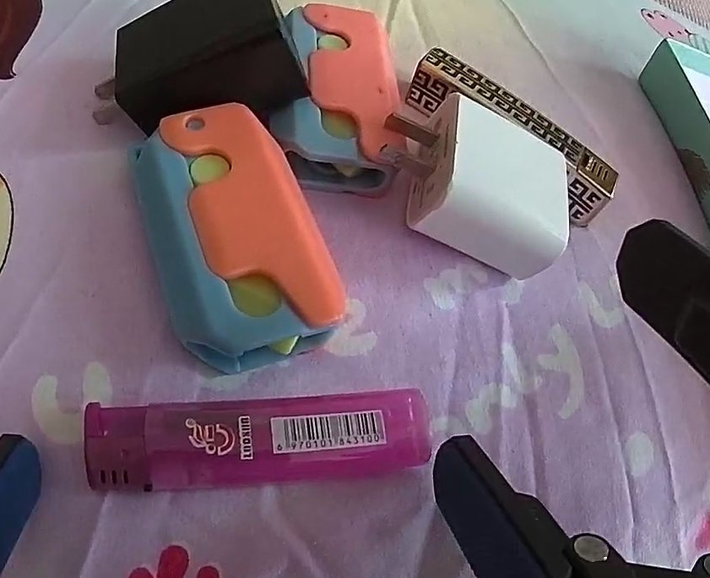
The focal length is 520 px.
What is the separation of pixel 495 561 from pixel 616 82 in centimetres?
23.1

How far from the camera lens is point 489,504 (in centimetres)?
9.2

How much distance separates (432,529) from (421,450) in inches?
0.80

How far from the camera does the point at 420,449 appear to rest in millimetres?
120

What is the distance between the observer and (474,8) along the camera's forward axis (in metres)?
0.22

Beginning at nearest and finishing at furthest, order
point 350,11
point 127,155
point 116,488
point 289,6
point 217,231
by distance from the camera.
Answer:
point 116,488 < point 217,231 < point 127,155 < point 350,11 < point 289,6

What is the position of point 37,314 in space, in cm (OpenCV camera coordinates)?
(-8.1, 0.7, 11.5)

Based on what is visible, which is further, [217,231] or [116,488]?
[217,231]

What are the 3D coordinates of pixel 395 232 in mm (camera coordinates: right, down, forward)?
(12, -16, 153)

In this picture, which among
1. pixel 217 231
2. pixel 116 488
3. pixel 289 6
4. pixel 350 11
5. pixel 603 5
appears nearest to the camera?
pixel 116 488

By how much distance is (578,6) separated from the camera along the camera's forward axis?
0.26 meters

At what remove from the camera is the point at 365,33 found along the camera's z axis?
16.3 cm

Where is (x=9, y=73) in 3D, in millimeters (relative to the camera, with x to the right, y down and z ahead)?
(-117, -79, 142)

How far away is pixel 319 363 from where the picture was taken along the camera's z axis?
13.0 centimetres

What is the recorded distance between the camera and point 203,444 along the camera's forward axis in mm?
104

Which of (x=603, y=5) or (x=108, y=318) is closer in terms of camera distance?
(x=108, y=318)

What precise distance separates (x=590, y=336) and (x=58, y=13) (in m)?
0.23

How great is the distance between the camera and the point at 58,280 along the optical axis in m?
0.12

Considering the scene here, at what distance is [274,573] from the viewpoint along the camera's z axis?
103 mm

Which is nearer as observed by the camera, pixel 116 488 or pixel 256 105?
pixel 116 488

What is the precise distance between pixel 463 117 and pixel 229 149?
6.5 centimetres

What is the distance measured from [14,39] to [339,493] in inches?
7.58

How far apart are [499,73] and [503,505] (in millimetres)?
173
